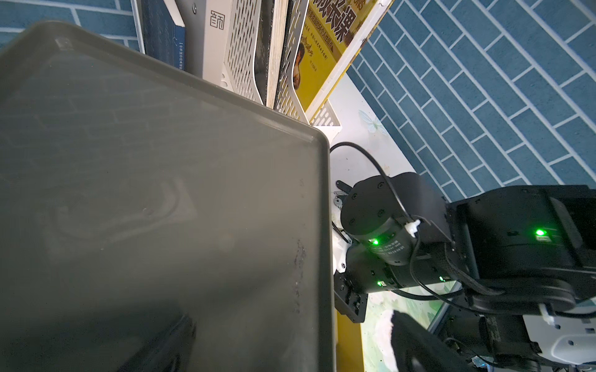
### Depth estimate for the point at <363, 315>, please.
25.6 centimetres

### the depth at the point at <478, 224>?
17.8 centimetres

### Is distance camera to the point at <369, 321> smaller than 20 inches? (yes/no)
yes

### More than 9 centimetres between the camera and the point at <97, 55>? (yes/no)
yes

